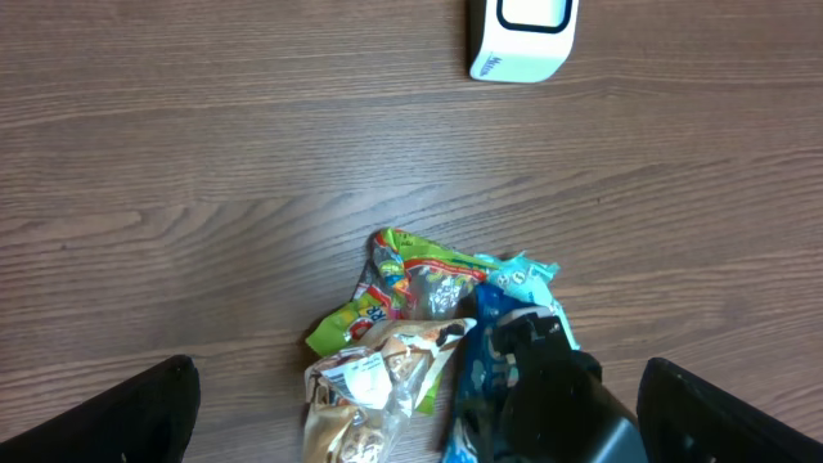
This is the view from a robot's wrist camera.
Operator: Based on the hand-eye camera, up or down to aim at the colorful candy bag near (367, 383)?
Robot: down
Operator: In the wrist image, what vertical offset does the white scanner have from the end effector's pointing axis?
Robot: up 2.8 in
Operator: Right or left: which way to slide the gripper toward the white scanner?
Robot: right
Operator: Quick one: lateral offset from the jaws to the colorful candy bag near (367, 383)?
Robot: left 1.3 in
